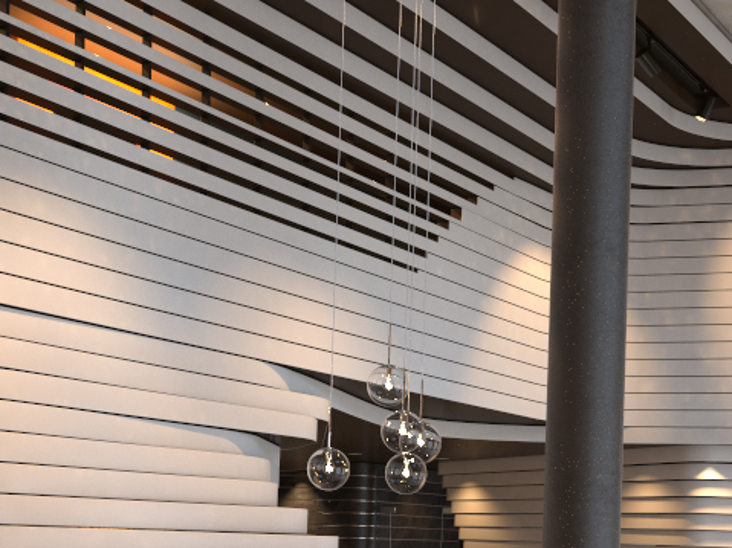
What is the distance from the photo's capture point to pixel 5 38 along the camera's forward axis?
8.19 meters

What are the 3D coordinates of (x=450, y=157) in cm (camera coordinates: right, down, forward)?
(77, -103, 1254)

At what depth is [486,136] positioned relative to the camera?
12.8 metres

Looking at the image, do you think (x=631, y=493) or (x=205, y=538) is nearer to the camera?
(x=205, y=538)

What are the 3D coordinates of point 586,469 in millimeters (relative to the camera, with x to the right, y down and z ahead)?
(1034, 908, 6248)

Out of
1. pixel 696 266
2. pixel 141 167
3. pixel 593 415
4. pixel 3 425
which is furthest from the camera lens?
pixel 696 266

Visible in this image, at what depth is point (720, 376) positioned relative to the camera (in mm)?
14000

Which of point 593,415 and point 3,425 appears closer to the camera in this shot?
point 593,415

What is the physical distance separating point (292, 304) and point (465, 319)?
268 cm

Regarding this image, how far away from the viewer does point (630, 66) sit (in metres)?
6.70

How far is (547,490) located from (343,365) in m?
4.56

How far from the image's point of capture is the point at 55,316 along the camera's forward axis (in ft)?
27.5

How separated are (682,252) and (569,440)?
841 centimetres

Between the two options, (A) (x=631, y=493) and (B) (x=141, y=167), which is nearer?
(B) (x=141, y=167)

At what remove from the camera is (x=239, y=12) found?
9907 millimetres

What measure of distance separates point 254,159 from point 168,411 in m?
2.14

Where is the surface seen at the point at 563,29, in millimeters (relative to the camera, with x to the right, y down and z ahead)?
(958, -1161, 6776)

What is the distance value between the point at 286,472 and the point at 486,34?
9.93 metres

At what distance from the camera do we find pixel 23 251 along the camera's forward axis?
26.6 ft

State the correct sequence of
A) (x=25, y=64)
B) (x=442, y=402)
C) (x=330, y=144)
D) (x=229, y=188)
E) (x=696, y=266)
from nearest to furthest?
(x=25, y=64) → (x=229, y=188) → (x=330, y=144) → (x=442, y=402) → (x=696, y=266)

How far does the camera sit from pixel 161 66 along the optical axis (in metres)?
9.41

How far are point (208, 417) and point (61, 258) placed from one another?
1.57 meters

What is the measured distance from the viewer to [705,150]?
14.2 m
